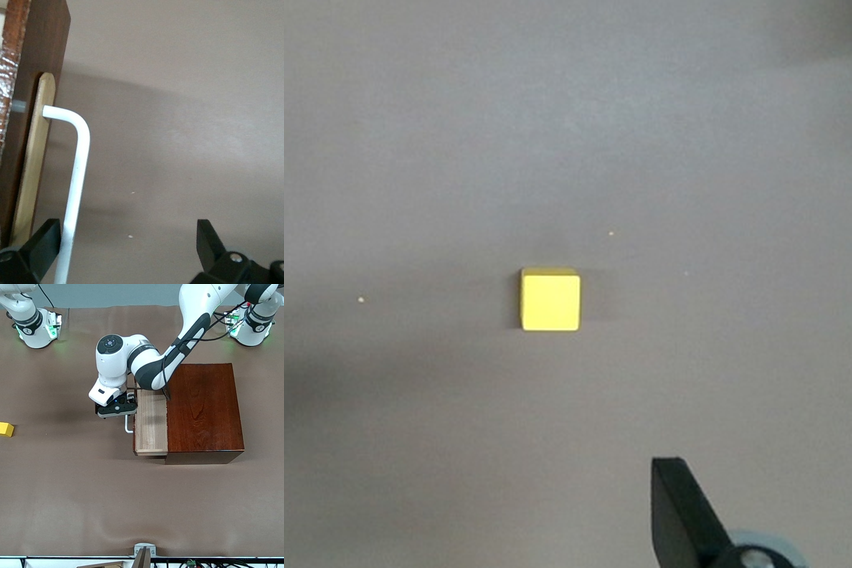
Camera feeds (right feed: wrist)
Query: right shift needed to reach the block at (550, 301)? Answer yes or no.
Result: Yes.
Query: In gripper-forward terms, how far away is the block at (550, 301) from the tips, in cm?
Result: 40.5 cm.
